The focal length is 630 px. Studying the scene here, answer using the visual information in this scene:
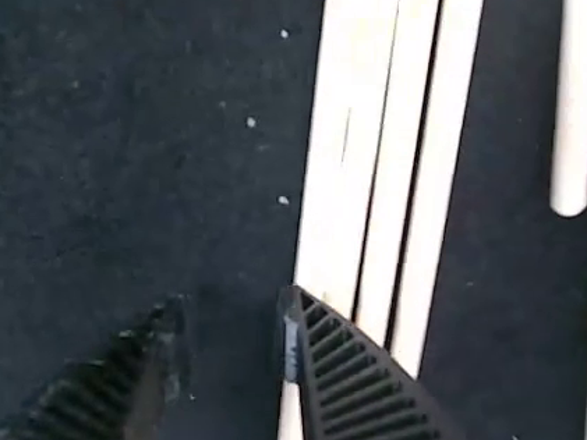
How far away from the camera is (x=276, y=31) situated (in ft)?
0.350

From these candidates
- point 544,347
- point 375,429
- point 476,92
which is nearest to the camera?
point 375,429

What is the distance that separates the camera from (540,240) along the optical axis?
128 mm

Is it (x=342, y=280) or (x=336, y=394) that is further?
(x=342, y=280)

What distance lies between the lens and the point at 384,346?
5.45 inches

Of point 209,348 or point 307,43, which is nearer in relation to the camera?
point 307,43

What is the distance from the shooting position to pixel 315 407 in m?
0.097

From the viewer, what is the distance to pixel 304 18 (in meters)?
0.106

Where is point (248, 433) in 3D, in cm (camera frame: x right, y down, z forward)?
(-1.0, 4.8, 14.2)

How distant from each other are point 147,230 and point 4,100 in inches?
1.35

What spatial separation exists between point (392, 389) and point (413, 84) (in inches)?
2.03

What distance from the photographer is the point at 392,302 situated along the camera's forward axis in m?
0.134

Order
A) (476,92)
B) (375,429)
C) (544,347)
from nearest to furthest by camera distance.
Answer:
(375,429) < (476,92) < (544,347)

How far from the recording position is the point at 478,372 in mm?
140

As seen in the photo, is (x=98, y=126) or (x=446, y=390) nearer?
(x=98, y=126)

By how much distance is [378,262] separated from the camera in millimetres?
127

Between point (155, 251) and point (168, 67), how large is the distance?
36 millimetres

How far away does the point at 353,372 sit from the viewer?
0.343 ft

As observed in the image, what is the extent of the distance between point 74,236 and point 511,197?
0.272 ft

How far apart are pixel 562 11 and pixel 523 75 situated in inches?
0.45

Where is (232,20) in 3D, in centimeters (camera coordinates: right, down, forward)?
(-1.0, -3.3, 10.5)

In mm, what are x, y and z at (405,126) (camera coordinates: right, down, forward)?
(20, -17, 115)

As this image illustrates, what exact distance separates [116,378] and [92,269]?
1.11 inches
